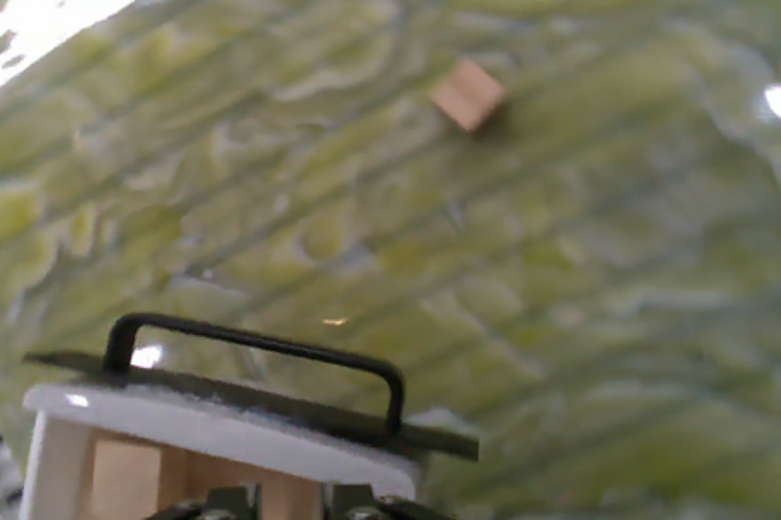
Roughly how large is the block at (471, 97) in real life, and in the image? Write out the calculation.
True size ≈ 3.3 cm
Edges: (448, 76), (490, 115)
Size in the image = √((490 - 448)² + (115 - 76)²) = 57 px
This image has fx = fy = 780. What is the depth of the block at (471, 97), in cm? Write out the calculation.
Distance = focal length · true size / size in the image = 780 · 3.3 / 57 = 45.2 cm
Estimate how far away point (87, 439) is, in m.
0.34
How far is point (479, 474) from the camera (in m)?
0.47
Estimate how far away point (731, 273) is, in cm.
43.2
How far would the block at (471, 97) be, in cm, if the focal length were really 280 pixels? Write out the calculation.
Distance = focal length · true size / size in the image = 280 · 3.3 / 57 = 16.2 cm
